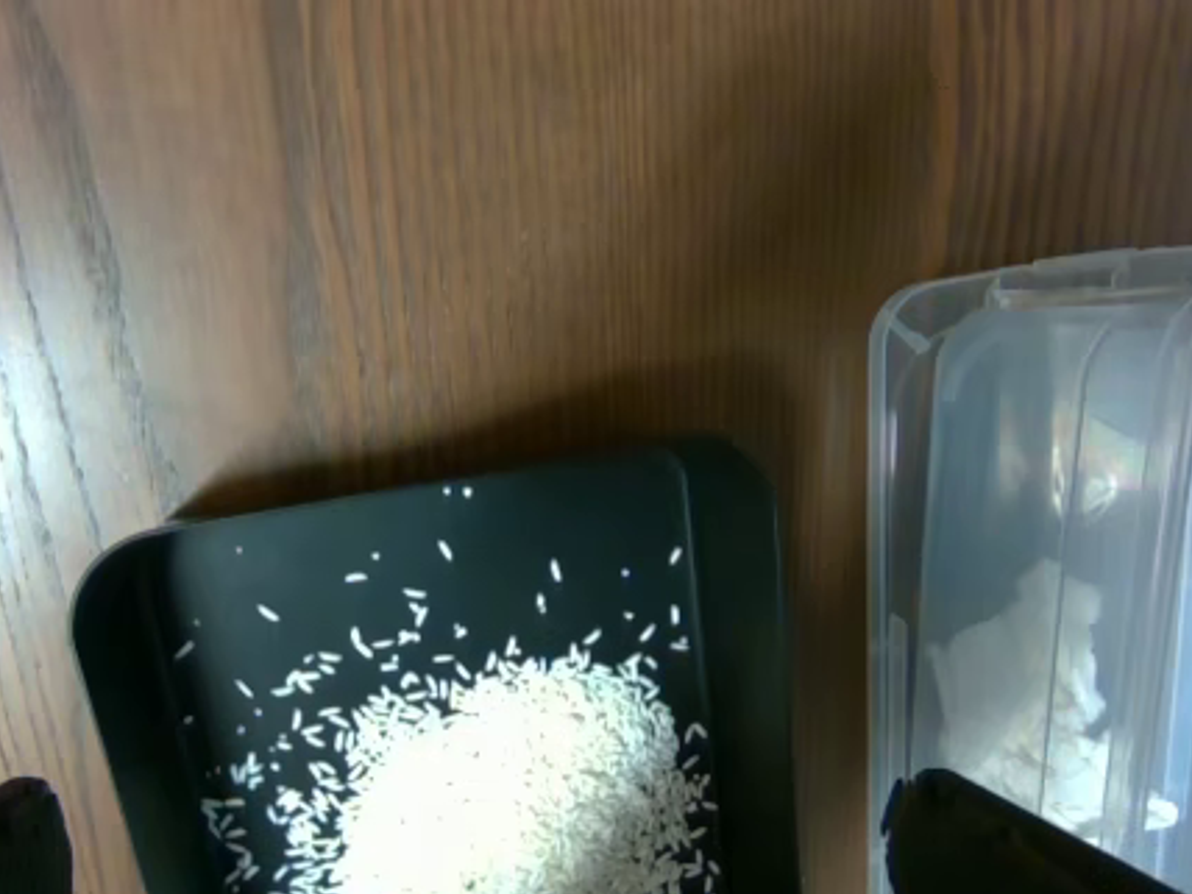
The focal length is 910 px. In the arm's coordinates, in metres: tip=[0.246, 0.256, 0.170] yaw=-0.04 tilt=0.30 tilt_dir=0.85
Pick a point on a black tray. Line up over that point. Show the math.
Black tray: pixel (597, 516)
Where the gripper would land: (354, 482)
Error right in the picture: about 0.075 m
Error up in the picture: about -0.012 m
Picture right, in the arm's axes = (cos(yaw), sin(yaw)) = (cos(-0.04), sin(-0.04)) = (0.999, -0.040)
Picture up, in the arm's axes = (-sin(yaw), cos(yaw)) = (0.040, 0.999)
Move = error right * picture right + error up * picture up = 0.075 * (0.999, -0.040) + (-0.012) * (0.040, 0.999) = (0.074, -0.015) m
Goal = tip + move = (0.246, 0.256) + (0.074, -0.015) = (0.320, 0.241) m
Distance to move = sqrt(0.074^2 + (-0.015)^2) = 0.076 m
Lined up to begin with (within 0.02 m)? 0.076 >= 0.02, so no
